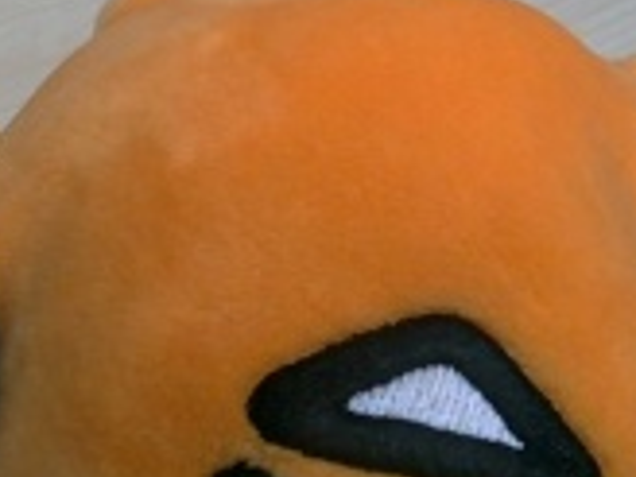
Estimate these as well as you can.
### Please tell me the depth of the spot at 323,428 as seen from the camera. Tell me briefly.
Close to 2.9 inches.

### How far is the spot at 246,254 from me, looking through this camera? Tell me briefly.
About 3.0 inches.

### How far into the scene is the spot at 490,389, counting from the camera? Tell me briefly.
The depth is 3.0 inches.

